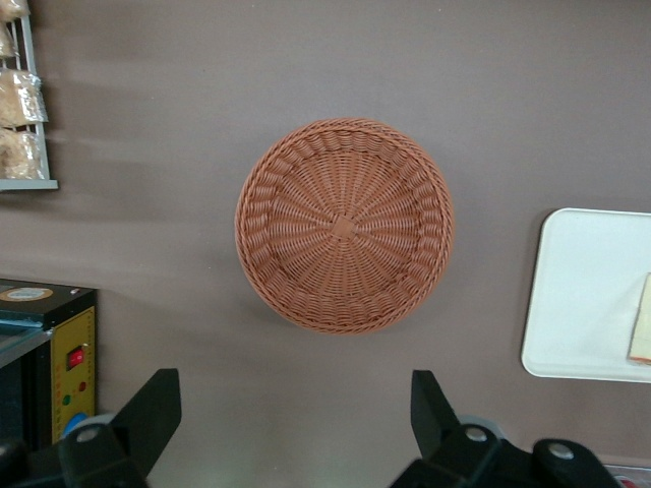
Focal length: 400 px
Question: Is the surface at x=204, y=178 more than 90 centimetres from where the picture was taken? (yes/no)
Answer: no

Question: Please determine how far apart the surface at x=476, y=429 and the surface at x=312, y=117 are.
Answer: 51.2 centimetres

Question: Which sits in front relative to the camera, the surface at x=536, y=177 or the surface at x=129, y=417?
Answer: the surface at x=129, y=417

